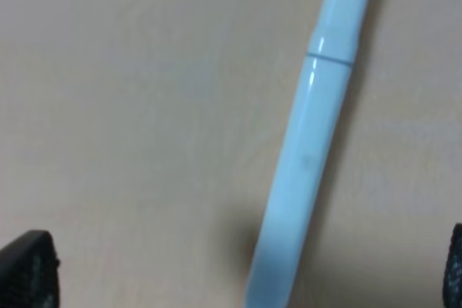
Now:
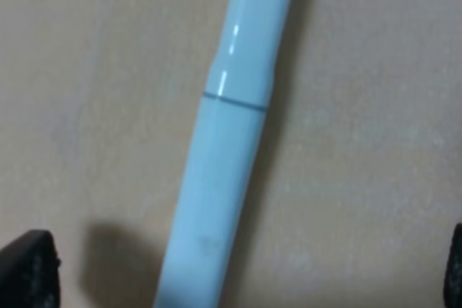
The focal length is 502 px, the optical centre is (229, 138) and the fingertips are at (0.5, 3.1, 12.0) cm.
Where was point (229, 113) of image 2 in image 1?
[325, 67]
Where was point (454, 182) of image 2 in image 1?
out of view
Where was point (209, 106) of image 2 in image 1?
[310, 63]
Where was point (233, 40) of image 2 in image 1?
[329, 14]
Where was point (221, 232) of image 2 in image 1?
[317, 152]
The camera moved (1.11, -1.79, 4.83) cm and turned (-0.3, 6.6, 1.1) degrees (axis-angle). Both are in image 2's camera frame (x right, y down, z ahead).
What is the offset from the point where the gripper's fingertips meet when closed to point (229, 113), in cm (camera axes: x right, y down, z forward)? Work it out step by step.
Match in image 1: (325, 67)
Lens distortion: small
Corrected for the turn = (325, 67) rotated by (0.3, -6.6, -1.1) degrees = (265, 64)
Shift in y = 64 − 113 = -49 px
Pixels from centre = 64 − 138 = -74 px
Depth = (focal length × move down − pixels from centre × move ahead) / shift = (502 × (-1.79) − (-74) × 4.83) / (-49) = (-898.58 − (-357.42)) / (-49) = -541.16 / (-49) = 11.0 cm
Right of the camera = (x − centre x) × depth / focal length = (229 − 229) × 11.0 / 502 = 0.0 cm
Down from the camera = (y − centre y) × depth / focal length = (113 − 138) × 11.0 / 502 = -0.5 cm
From the fingertips = (right, down, depth) − fingertips = (0.0, -0.5, 11.0) − (0.5, 3.1, 12.0) = (-0.5, -3.6, -1.0) cm
If I closed now, would that point be between the fingertips? no
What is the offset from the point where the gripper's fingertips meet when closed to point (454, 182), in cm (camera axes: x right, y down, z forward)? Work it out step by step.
Match in image 1: out of view, so can't triangulate
Estimated depth ≈ 12.3 cm
Right of the camera = (x − centre x) × depth / focal length = (454 − 229) × 12.3 / 502 = 5.5 cm
Down from the camera = (y − centre y) × depth / focal length = (182 − 138) × 12.3 / 502 = 1.1 cm
From the fingertips = (right, down, depth) − fingertips = (5.5, 1.1, 12.3) − (0.5, 3.1, 12.0) = (5.0, -2.0, 0.3) cm
If I closed now, would that point be between the fingertips? maybe
